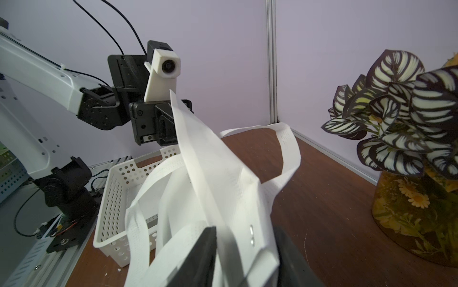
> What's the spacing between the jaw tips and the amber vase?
The fingertips are 325 millimetres from the amber vase.
